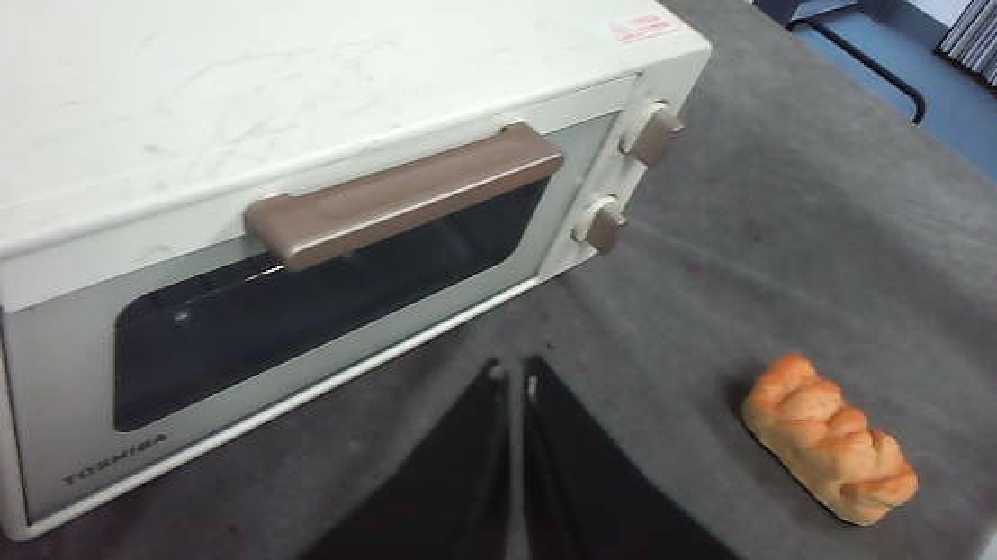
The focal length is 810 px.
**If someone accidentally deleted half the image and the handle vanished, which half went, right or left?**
left

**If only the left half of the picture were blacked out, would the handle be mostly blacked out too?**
yes

